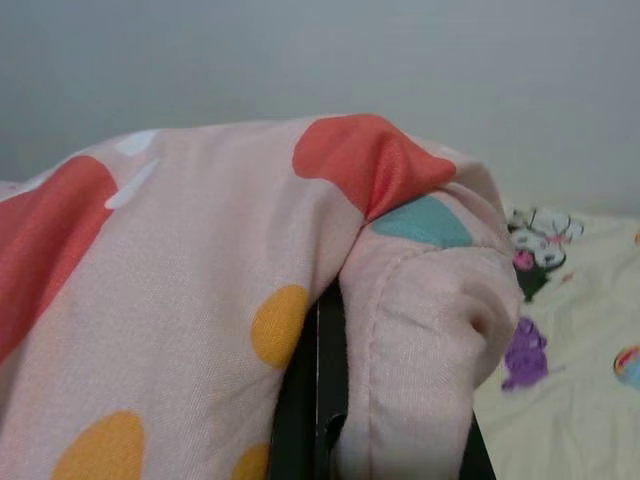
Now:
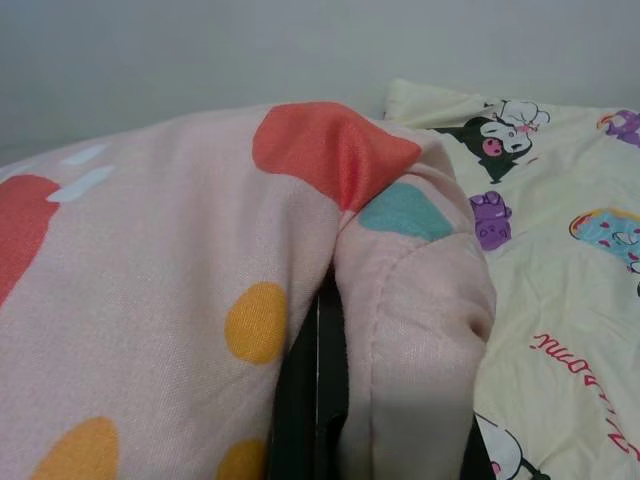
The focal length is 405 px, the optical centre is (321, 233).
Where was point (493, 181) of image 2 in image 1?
[526, 299]
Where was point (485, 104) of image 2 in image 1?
[514, 212]
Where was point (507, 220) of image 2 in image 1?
[542, 350]
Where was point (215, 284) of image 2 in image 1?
moved
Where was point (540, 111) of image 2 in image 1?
[572, 221]
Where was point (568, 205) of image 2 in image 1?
[611, 336]
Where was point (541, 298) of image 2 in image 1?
[587, 461]
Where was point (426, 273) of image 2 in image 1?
moved
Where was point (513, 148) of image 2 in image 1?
[545, 261]
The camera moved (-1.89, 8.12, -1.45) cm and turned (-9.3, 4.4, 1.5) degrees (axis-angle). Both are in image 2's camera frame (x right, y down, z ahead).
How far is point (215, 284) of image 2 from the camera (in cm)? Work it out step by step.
Match in image 1: it moved, so can't triangulate
Depth by eye: about 7.7 cm
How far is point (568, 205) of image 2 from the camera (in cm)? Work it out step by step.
Match in image 1: (611, 336)
Lens distortion: small
Without the rotation = (611, 336) rotated by (9.3, -4.4, -1.5) degrees = (561, 258)
Shift in y = 258 - 205 = 53 px
Pixels from centre = 258 - 233 = 25 px
Depth = (focal length * move down - pixels from centre * move ahead) / shift = (405 * 8.12 - 25 * (-1.45)) / 53 = (3288.6 - (-36.25)) / 53 = 3324.85 / 53 = 62.7 cm
